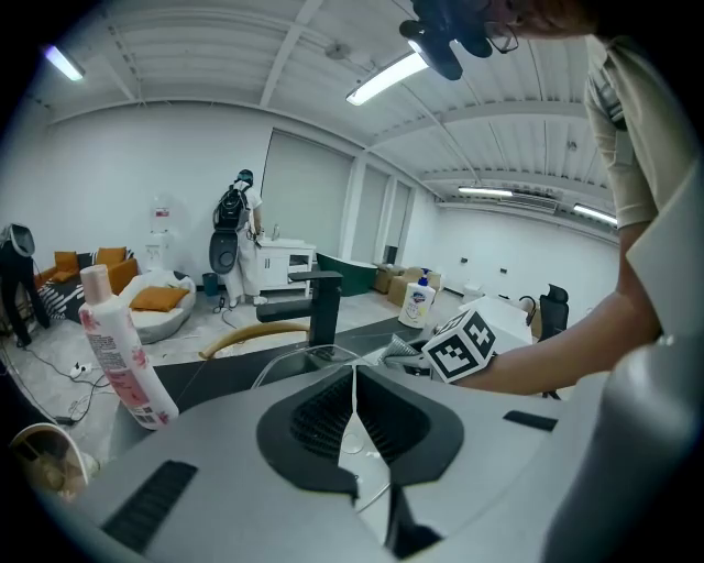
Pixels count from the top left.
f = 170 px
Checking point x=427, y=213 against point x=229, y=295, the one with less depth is point x=229, y=295.
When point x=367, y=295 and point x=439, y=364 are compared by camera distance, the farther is point x=367, y=295.
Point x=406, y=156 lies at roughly 2.85 m from the camera.
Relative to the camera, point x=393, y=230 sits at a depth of 3.92 m.
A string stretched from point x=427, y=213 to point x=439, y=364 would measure 5.00 m.
